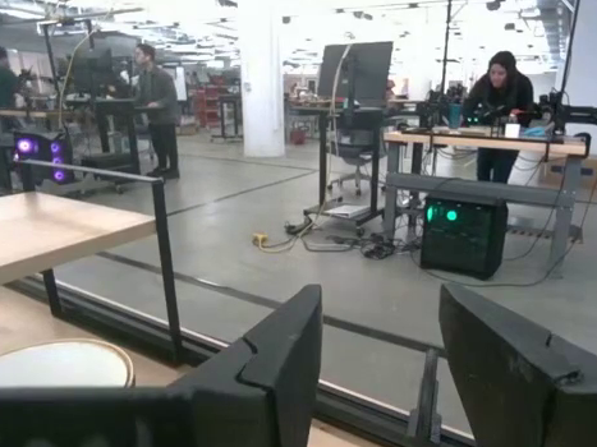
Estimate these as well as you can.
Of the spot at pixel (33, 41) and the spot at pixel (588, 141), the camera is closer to the spot at pixel (588, 141).
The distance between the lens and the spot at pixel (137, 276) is 8.8 ft.
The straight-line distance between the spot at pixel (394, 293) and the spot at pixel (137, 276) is 5.2 ft.
